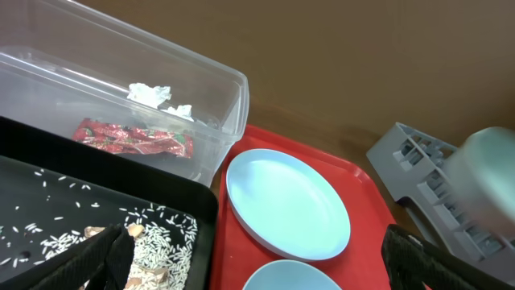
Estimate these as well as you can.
Check whether the red tray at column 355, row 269 sits less than 0.2 meters away from the jaw tips. -> no
Quick one: fingertip distance to the pale blue plate at column 288, row 209? -> ~0.274 meters
